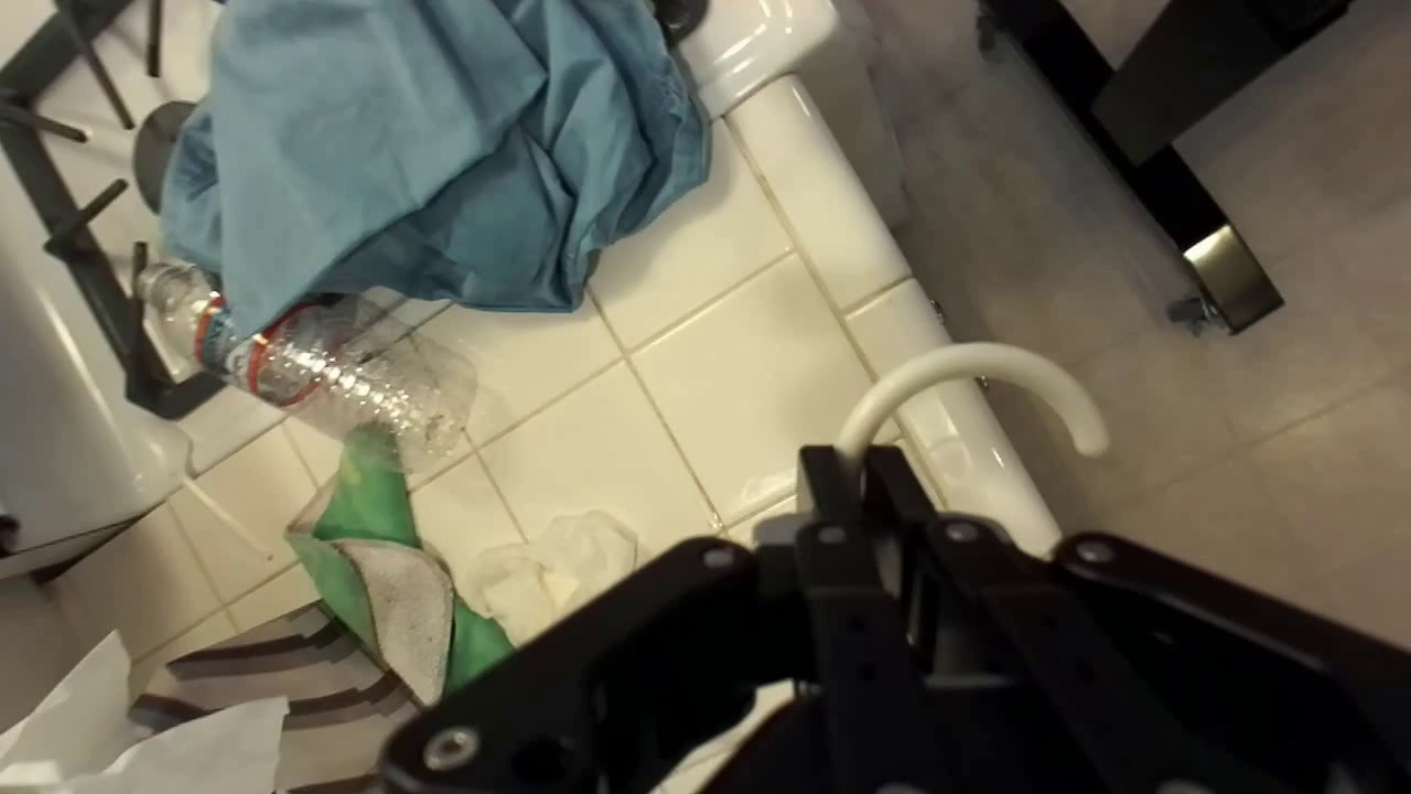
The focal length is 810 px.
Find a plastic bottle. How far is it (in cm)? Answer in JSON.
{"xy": [340, 365], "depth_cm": 45.2}
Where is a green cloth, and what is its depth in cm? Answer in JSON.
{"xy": [365, 514], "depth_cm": 49.1}
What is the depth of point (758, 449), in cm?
44.0
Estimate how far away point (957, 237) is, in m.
1.30
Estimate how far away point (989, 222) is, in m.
1.29
